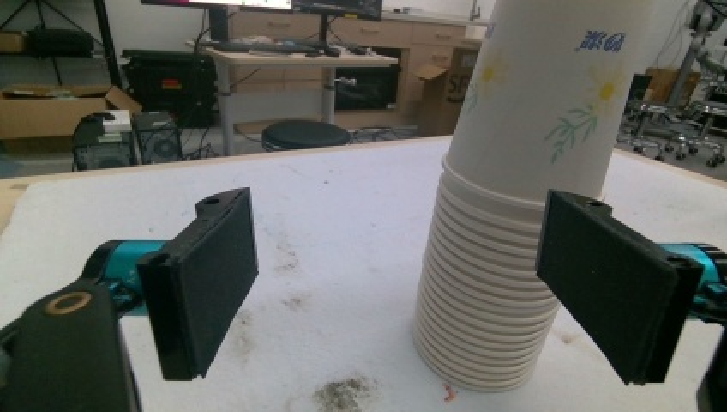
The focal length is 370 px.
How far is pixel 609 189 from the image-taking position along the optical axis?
46.9 cm

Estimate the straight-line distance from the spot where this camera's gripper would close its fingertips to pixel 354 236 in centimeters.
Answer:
20.7

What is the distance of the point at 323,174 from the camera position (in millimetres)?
436

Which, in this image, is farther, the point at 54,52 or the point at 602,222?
the point at 54,52

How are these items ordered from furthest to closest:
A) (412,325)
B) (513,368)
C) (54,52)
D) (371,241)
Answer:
(54,52), (371,241), (412,325), (513,368)

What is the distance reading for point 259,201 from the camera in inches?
14.16

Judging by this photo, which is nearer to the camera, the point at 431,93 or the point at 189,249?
the point at 189,249

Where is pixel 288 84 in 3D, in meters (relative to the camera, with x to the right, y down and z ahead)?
(-0.385, -0.624, 1.947)

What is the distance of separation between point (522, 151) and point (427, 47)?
9.524ft

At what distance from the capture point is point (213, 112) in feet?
8.004

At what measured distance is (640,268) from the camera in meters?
0.069

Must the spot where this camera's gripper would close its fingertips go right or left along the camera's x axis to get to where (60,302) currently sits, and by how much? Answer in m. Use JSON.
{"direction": "left", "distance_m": 0.059}

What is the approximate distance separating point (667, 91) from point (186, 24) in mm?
4347

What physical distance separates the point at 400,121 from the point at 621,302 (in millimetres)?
2955

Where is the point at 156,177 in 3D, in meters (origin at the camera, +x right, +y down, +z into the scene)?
(-0.216, -0.028, 0.389)

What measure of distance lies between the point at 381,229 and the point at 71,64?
2.683m

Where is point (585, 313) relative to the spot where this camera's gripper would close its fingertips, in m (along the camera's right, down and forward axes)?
(0.040, 0.018, -0.028)

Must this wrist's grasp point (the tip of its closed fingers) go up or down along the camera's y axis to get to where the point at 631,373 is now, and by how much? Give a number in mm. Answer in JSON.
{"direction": "down", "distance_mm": 26}

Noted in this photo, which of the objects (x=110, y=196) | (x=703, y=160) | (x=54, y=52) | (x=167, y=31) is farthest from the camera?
(x=703, y=160)

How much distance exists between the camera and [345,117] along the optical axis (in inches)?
107.45

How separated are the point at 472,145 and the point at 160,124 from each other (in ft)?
5.459

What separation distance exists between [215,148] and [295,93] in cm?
58.3

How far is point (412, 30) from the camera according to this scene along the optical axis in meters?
2.661

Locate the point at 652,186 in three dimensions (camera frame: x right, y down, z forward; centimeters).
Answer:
(39.0, -2.4, 49.5)

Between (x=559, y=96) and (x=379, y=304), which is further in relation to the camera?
(x=379, y=304)

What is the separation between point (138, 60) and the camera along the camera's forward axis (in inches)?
87.96

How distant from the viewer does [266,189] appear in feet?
1.262
